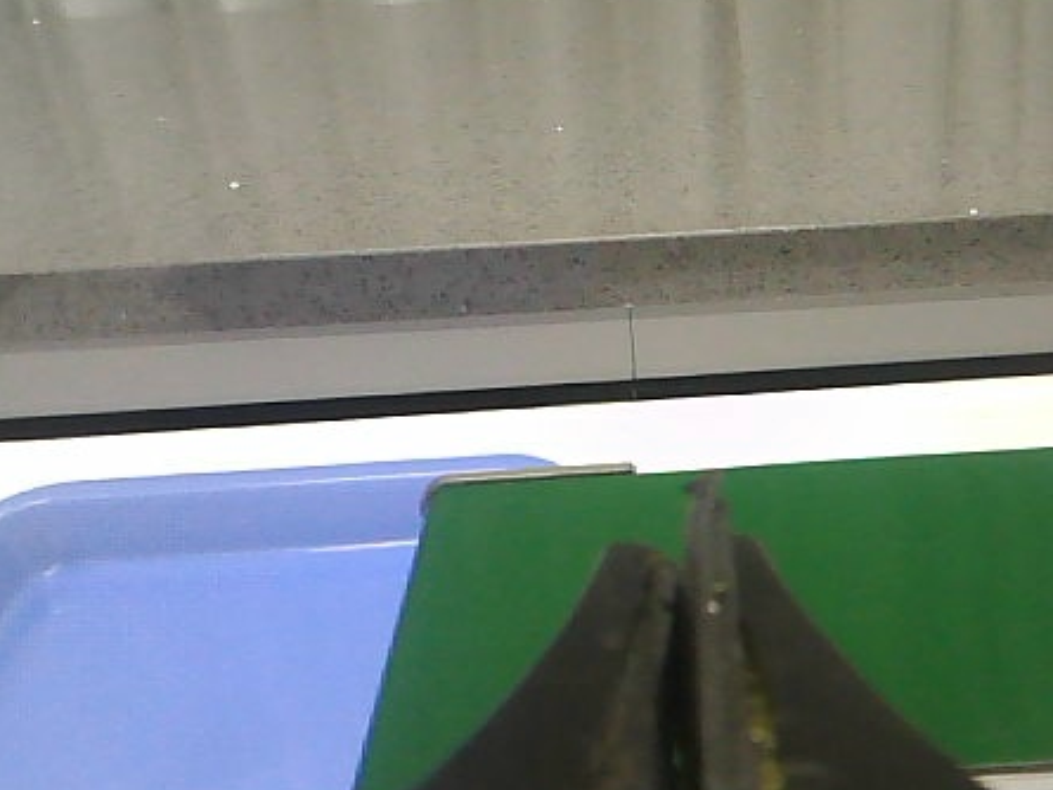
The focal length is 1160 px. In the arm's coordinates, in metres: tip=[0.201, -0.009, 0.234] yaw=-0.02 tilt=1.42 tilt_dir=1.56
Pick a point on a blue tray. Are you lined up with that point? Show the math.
Blue tray: pixel (133, 661)
Going straight down, the gripper lands: below the picture
Offset right in the picture ≈ -0.210 m
Offset up in the picture ≈ 0.251 m
Picture right, in the arm's axes = (cos(yaw), sin(yaw)) = (cos(-0.02), sin(-0.02)) = (1.000, -0.020)
Picture up, in the arm's axes = (-sin(yaw), cos(yaw)) = (0.020, 1.000)
Move = offset right × picture right + offset up × picture up = -0.210 × (1.000, -0.020) + 0.251 × (0.020, 1.000) = (-0.205, 0.255) m
New position = tip + move = (0.201, -0.009) + (-0.205, 0.255) = (-0.004, 0.246) m
Distance to move = √((-0.205)² + 0.255²) = 0.327 m
Lined up (within 0.02 m)? 0.327 ≥ 0.02, so no
